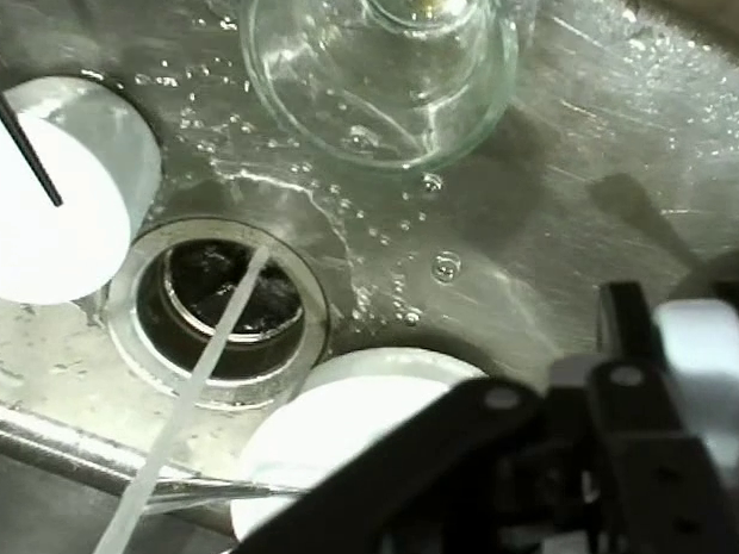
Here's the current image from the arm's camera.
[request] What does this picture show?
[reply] A wet metal sink seen from above, with a drain opening, a clear glass item, white cup-like containers, thin sticks and part of a black gripper.
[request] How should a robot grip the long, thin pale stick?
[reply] Gently, with a light pinch.
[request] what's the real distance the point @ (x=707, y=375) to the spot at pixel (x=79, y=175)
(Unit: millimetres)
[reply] 301
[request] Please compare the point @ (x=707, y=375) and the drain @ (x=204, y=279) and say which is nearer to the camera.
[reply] point @ (x=707, y=375)
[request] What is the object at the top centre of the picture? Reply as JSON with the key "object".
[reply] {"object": "clear glass vessel"}
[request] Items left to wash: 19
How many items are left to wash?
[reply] 19 items
